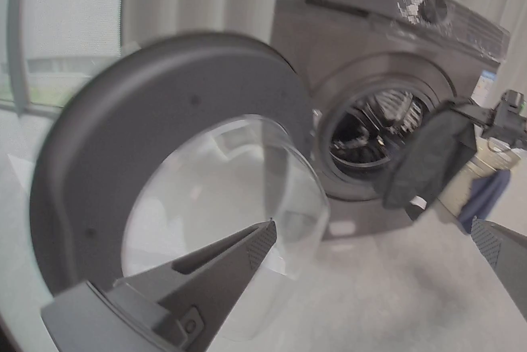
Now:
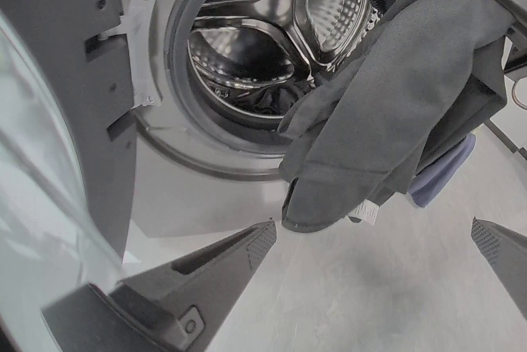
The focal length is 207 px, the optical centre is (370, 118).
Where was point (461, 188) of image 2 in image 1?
[511, 220]
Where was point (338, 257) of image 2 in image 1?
[401, 266]
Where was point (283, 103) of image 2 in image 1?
[365, 156]
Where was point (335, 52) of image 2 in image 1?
[394, 120]
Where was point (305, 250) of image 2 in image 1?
[376, 258]
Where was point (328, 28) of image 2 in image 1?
[389, 104]
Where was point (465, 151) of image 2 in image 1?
[502, 183]
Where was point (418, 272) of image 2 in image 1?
[465, 284]
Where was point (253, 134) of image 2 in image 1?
[352, 174]
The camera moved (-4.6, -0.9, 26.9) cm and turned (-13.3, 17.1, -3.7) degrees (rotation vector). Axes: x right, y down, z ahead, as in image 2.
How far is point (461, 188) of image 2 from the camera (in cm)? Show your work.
Same point in image 1: (511, 220)
Lens distortion: too large to triangulate
Estimated depth ~ 107.1 cm
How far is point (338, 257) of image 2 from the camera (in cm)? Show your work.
Same point in image 1: (401, 266)
Lens distortion: too large to triangulate
Estimated depth ~ 51.6 cm
